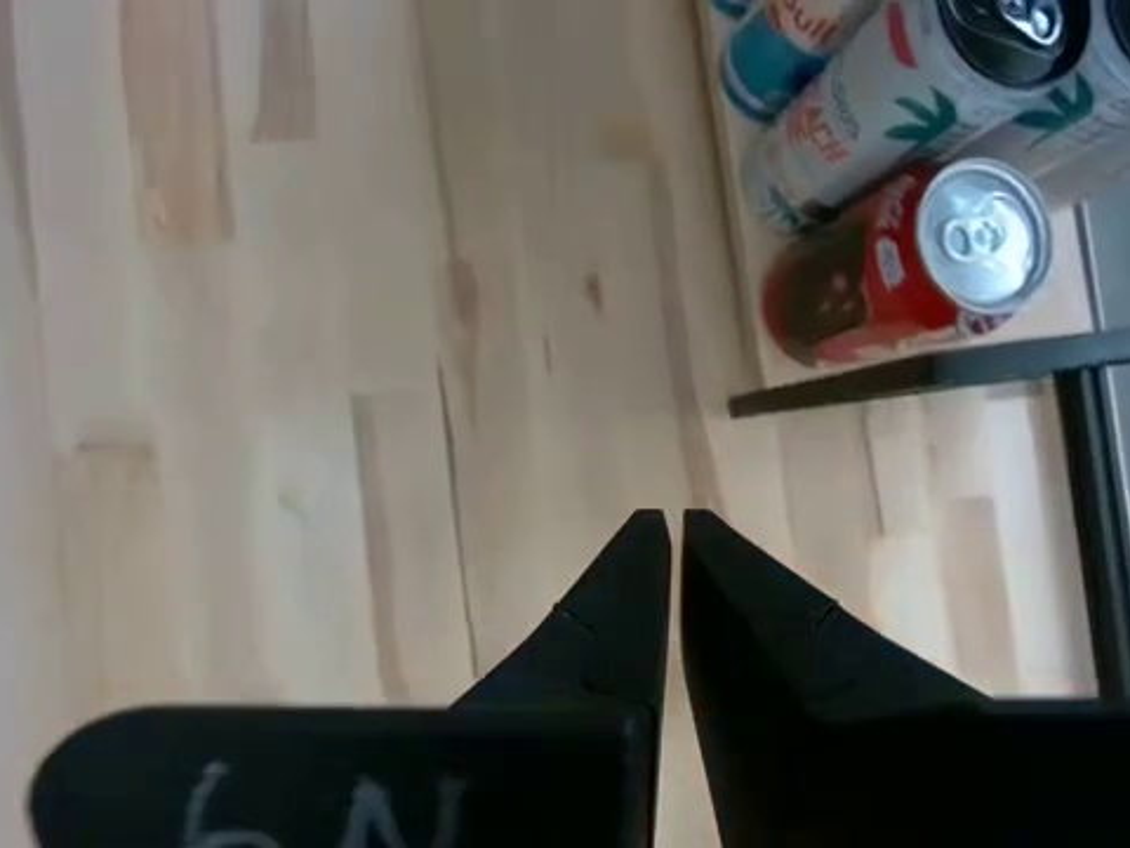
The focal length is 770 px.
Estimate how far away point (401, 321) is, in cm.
38.4
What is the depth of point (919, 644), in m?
0.431
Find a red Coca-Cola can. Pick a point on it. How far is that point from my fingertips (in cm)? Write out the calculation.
Where the fingertips would meet: at (684, 554), depth: about 10.9 cm
Red Coca-Cola can: at (928, 262), depth: about 25.5 cm
Forward = object depth - fingertip depth = 25.5 - 10.9 = 14.6 cm
Right of the fingertips: about 9.6 cm
Down from the fingertips: about -7.3 cm
Total distance = sqrt(forward^2 + right^2 + down^2) = sqrt(14.6^2 + 9.6^2 + (-7.3)^2) = 18.9 cm
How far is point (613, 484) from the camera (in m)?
0.401
